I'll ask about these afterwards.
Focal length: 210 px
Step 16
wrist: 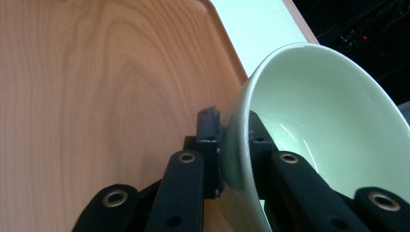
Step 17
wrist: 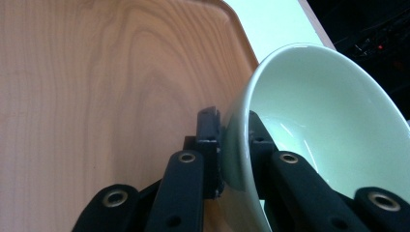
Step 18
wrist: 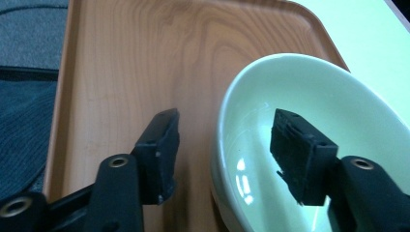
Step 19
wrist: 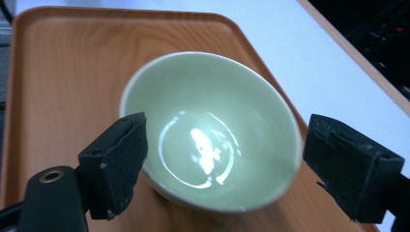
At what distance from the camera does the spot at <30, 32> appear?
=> 21.7 cm.
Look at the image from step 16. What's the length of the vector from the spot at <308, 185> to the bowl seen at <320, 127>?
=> 12.0 cm
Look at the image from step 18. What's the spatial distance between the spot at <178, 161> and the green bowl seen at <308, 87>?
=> Straight line: 10.1 cm.
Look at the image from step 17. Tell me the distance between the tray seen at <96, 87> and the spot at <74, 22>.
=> Best guess: 7.1 cm.
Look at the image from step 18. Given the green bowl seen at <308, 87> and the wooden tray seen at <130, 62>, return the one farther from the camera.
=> It's the wooden tray.
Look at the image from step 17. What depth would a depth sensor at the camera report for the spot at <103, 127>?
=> It's about 16.3 cm away.
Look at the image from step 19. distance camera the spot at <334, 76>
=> I'd estimate 34.2 cm.
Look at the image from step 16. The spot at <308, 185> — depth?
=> About 5.6 cm.
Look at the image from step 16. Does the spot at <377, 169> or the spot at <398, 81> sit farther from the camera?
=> The spot at <398, 81> lies farther out.
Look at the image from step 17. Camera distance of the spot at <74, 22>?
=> The depth is 19.2 cm.
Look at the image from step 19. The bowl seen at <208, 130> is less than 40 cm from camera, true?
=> Yes
